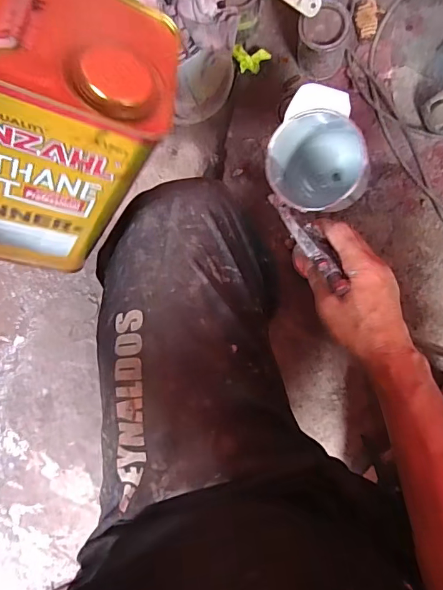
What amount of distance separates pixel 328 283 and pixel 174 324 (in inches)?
6.03

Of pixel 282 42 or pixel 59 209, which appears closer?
pixel 59 209

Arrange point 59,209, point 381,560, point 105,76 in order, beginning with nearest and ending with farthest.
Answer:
point 105,76 < point 59,209 < point 381,560

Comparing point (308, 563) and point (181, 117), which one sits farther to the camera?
point (181, 117)

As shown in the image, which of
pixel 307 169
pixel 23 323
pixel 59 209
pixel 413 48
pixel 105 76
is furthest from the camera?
pixel 23 323

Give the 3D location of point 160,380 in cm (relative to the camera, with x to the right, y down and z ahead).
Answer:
(-5.2, 7.4, 39.9)

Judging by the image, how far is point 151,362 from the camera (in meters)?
0.403

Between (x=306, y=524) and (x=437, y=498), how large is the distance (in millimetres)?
119

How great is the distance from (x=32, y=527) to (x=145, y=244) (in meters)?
0.648

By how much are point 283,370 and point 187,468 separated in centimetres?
38.0

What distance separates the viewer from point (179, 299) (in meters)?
0.404

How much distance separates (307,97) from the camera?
1.822ft

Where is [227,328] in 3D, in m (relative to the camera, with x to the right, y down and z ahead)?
(0.006, 0.030, 0.419)

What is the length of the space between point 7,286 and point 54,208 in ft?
1.689

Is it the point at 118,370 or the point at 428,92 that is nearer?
the point at 118,370

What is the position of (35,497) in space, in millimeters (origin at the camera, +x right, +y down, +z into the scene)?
(-316, 343, 801)

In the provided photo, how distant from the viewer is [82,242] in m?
0.396

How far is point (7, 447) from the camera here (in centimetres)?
80.3

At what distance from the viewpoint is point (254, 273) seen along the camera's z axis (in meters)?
0.450

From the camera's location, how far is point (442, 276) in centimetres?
69.4

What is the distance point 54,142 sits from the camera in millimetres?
265

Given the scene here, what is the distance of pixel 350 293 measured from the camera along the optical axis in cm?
41.7

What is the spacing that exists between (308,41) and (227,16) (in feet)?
0.572
